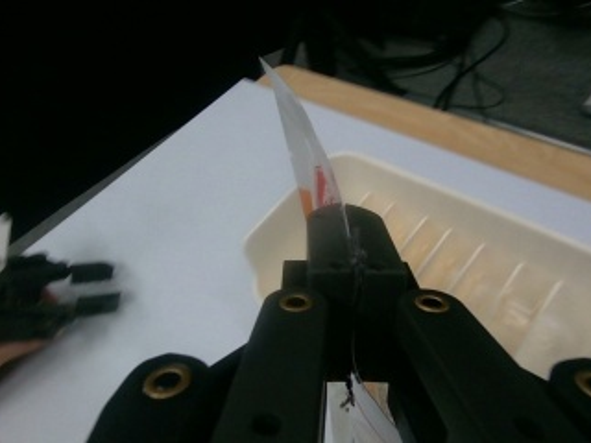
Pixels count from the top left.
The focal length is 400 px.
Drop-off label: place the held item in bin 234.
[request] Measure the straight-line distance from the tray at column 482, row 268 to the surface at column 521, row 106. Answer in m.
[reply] roughly 1.263 metres
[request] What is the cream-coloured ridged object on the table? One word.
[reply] Tray
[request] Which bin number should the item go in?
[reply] The item should go in bin 234.
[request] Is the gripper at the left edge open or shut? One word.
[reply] Open
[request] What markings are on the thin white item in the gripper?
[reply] Red and orange printing
